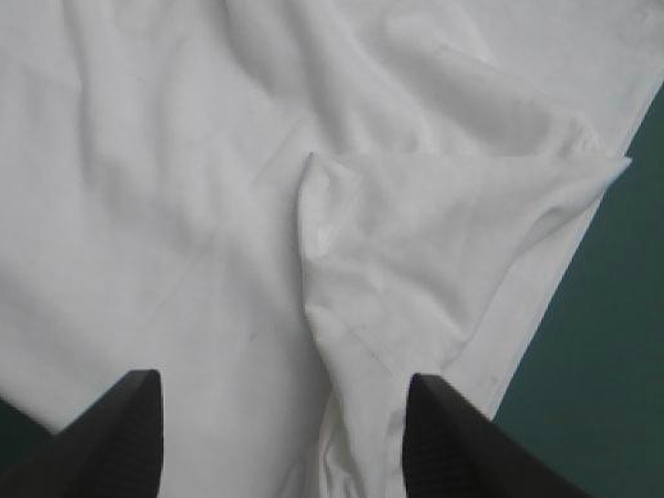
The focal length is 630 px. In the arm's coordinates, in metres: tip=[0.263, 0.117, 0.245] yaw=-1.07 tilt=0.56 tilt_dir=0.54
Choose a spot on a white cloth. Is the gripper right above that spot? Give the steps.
White cloth: at (291, 192)
Spot straight below the gripper: (285, 395)
Gap right in the picture ≈ 0.001 m
Gap up in the picture ≈ 0.095 m
Picture right, in the arm's axes = (cos(yaw), sin(yaw)) = (cos(-1.07), sin(-1.07)) = (0.480, -0.877)
Picture up, in the arm's axes = (-sin(yaw), cos(yaw)) = (0.877, 0.480)
Move = gap right × picture right + gap up × picture up = 0.001 × (0.480, -0.877) + 0.095 × (0.877, 0.480) = (0.084, 0.045) m
Target = tip + move = (0.263, 0.117) + (0.084, 0.045) = (0.347, 0.162) m
Length of the move = √(0.084² + 0.045²) = 0.095 m
Lined up (within 0.02 m)? 0.095 ≥ 0.02, so no
